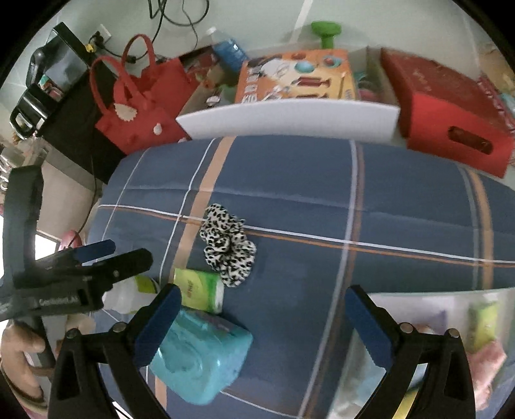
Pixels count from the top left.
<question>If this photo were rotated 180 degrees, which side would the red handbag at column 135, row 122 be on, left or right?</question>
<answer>right</answer>
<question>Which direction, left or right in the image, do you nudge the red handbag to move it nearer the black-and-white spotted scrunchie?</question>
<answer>right</answer>
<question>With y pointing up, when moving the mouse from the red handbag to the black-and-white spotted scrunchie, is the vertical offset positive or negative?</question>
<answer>negative</answer>
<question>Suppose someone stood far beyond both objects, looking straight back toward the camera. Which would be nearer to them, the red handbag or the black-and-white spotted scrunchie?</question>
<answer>the red handbag</answer>
